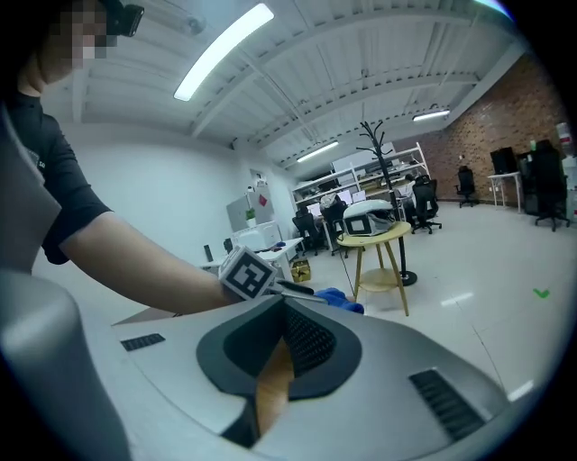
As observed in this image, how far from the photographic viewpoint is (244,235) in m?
1.307

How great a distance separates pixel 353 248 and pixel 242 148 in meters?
3.052

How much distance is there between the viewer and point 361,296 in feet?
4.019

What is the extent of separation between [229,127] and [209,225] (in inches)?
71.10

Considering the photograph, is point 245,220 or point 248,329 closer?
point 248,329

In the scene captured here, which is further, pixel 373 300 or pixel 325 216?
pixel 325 216

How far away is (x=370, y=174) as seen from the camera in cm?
319.1

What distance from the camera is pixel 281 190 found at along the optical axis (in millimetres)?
3833

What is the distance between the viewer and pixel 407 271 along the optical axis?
1.221 m

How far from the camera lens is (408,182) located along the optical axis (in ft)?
8.054

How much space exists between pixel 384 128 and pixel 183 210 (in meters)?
5.009

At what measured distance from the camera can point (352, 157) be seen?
3959 mm

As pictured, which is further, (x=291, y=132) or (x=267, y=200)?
(x=291, y=132)

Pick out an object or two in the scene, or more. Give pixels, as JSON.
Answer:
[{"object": "cloth", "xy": [341, 296]}]

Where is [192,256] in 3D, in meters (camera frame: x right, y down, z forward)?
(-1.141, 0.335, 1.469)

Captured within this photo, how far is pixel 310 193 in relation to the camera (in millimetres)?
4477

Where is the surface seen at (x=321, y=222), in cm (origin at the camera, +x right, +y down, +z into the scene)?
(86.4, -14.8, 323.0)

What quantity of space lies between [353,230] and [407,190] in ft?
9.092
